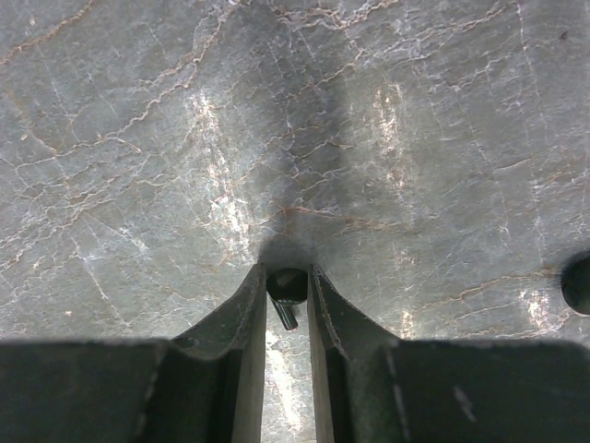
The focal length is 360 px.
- Give an estimate of the distance between the spot at pixel (86,182) and the spot at pixel (135,408). Measure in inches. No need to be exact. Just the number.
= 5
- Give an estimate of the distance between the spot at pixel (270,173) and the spot at pixel (500,318). Measure in inches. No need to be exact. Just the number.
= 5
- Give an estimate of the distance between the spot at pixel (223,341) and the spot at pixel (91,89). Measure in inches. No need to be exact. Just the number.
= 4
- The spot at pixel (223,341) is how far from the camera in inches? No need to be exact. Just the number.
= 3
